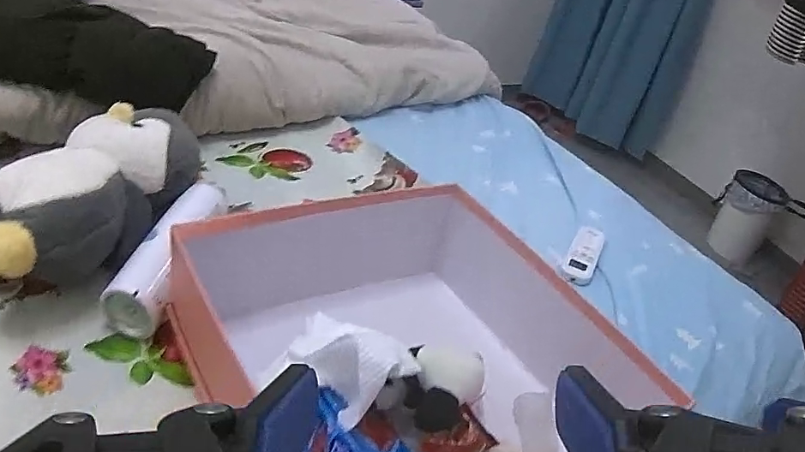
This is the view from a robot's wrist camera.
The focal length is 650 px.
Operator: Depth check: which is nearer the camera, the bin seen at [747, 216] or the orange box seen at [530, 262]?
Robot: The orange box
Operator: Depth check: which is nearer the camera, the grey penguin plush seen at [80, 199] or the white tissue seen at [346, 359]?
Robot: The white tissue
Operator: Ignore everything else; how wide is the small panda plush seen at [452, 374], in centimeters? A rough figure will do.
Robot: 6 centimeters
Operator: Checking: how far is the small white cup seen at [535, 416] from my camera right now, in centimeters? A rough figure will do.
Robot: 57 centimeters
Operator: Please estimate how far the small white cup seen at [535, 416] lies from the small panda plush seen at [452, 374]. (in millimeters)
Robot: 117 millimeters
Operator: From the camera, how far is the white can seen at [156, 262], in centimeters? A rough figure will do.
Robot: 56 centimeters
